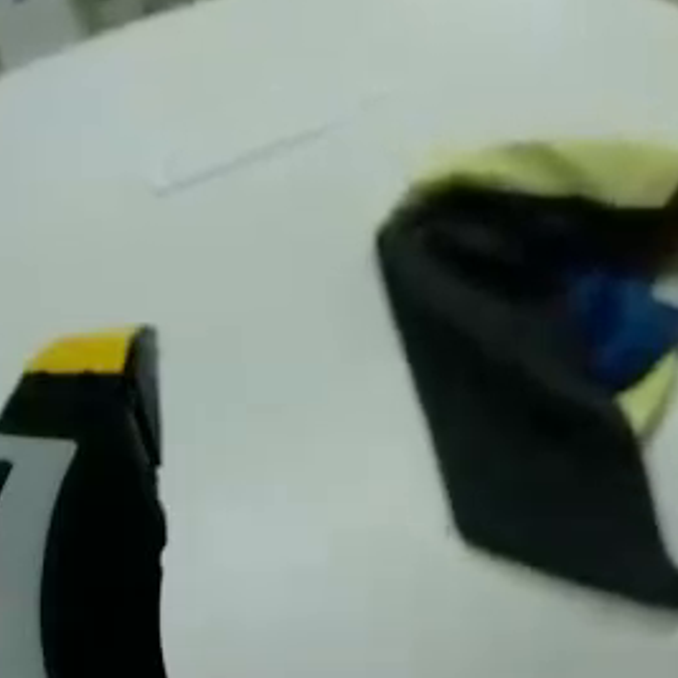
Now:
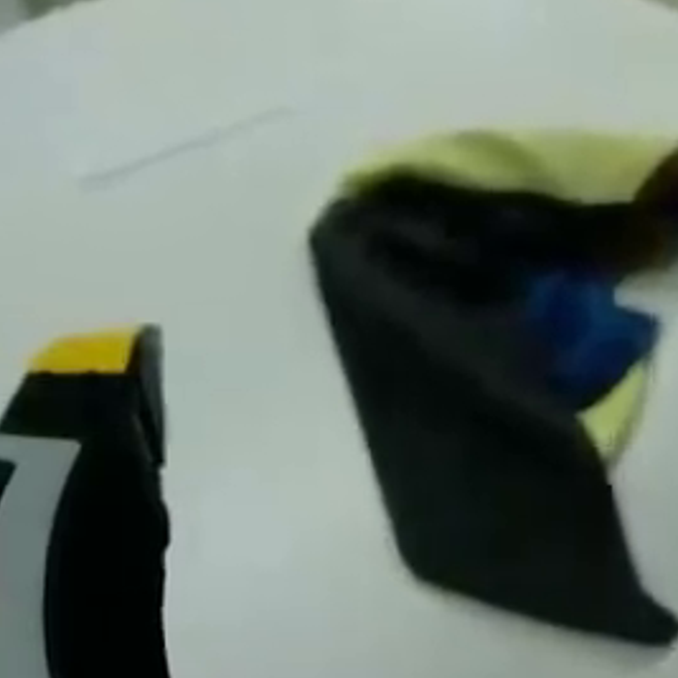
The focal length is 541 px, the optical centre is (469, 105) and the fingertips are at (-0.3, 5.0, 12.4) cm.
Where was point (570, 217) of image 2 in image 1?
[607, 220]
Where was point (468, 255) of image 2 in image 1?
[515, 256]
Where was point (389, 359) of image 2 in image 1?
[448, 351]
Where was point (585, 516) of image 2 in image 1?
[618, 491]
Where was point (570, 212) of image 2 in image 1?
[608, 216]
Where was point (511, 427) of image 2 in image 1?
[553, 411]
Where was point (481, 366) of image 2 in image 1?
[527, 356]
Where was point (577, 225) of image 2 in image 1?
[613, 228]
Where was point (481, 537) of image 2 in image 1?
[526, 509]
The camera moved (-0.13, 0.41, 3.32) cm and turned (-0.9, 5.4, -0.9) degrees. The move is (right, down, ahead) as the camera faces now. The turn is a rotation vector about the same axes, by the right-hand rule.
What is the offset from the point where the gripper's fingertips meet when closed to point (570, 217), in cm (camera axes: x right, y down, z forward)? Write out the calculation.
In image 1: (607, 220)
Lens distortion: too large to triangulate
Depth ≈ 31.5 cm
Right of the camera ≈ 6.0 cm
Down from the camera ≈ 6.7 cm
Offset = (right, down, depth) - fingertips = (6.0, 6.7, 31.5) - (-0.3, 5.0, 12.4) = (6.3, 1.7, 19.1) cm
If I closed now, would that point be between the fingertips? no
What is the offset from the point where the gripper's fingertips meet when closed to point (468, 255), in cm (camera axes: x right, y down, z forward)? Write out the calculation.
In image 1: (515, 256)
Lens distortion: small
Corrected for the turn = (515, 256) rotated by (0.9, -5.4, 0.9) degrees = (462, 247)
Shift in y = 247 - 255 = -8 px, too small to triangulate
Depth ≈ 30.2 cm
Right of the camera ≈ 0.0 cm
Down from the camera ≈ 8.6 cm
Offset = (right, down, depth) - fingertips = (0.0, 8.6, 30.2) - (-0.3, 5.0, 12.4) = (0.3, 3.6, 17.8) cm
If I closed now, would that point be between the fingertips? no
